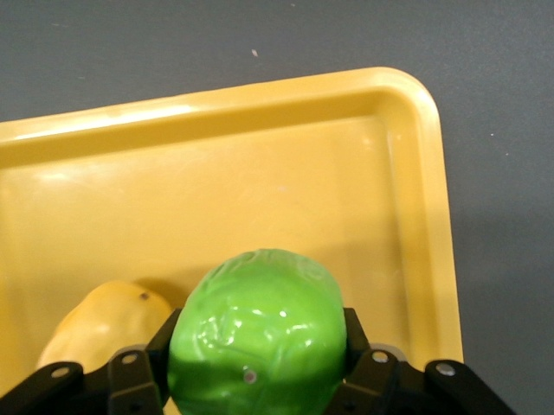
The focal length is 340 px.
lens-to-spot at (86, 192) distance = 22.9 cm.
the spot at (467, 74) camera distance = 22.5 cm.
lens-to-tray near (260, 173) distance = 22.9 cm.
